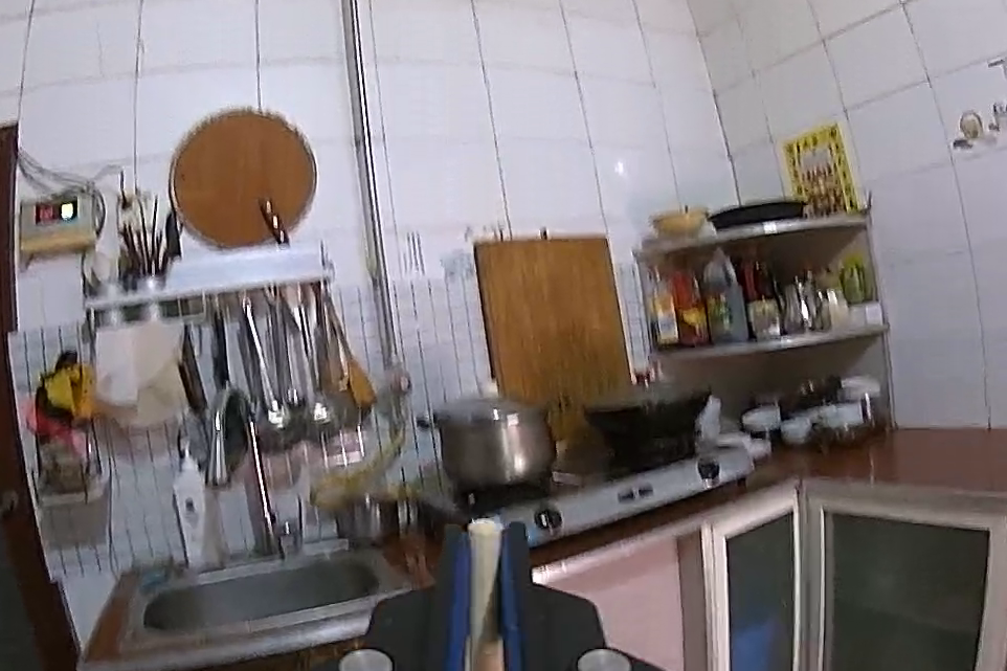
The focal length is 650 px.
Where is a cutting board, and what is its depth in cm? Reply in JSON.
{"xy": [550, 293], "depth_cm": 177.8}
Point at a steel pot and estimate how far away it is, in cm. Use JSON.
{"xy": [491, 439], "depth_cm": 128.7}
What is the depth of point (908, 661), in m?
1.115
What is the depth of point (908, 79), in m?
1.415
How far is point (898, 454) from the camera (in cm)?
134.9
